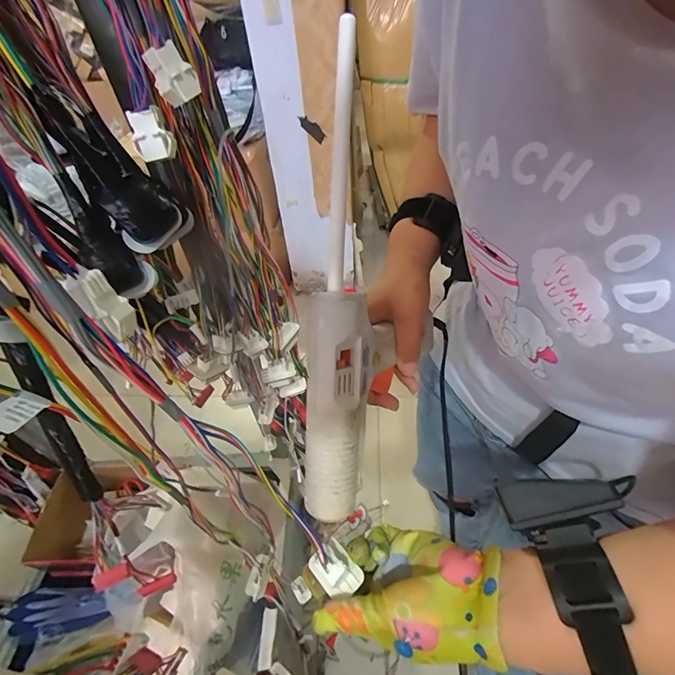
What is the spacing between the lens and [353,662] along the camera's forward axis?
2.626 ft

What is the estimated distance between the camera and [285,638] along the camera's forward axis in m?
0.591

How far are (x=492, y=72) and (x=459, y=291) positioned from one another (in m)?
0.250

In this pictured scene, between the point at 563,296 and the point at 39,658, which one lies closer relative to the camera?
the point at 563,296

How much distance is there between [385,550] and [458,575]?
5.6 centimetres

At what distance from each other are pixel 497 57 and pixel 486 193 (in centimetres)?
6.7

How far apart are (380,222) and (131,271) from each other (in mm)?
1902

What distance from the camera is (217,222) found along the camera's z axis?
35.3cm

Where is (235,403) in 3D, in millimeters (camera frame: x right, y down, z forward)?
(-146, 94, 529)

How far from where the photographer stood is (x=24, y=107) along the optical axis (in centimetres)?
21.9

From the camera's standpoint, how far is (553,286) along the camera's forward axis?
206mm

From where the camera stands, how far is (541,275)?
21.0 centimetres

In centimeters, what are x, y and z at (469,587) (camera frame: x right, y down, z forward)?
(8.4, 15.8, 23.4)

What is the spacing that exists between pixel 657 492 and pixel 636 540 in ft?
0.429

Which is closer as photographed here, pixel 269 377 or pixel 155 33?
pixel 155 33

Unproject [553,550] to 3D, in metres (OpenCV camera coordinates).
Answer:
(0.134, 0.132, 0.230)

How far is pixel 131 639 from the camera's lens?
235mm

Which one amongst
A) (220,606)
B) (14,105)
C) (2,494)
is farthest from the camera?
(2,494)

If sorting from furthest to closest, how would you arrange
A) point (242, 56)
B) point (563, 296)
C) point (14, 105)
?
point (242, 56)
point (14, 105)
point (563, 296)

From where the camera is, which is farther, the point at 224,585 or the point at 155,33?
the point at 224,585

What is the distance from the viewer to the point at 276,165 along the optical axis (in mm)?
1194

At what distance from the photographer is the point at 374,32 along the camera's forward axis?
1.103 meters

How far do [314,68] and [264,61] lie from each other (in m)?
0.140
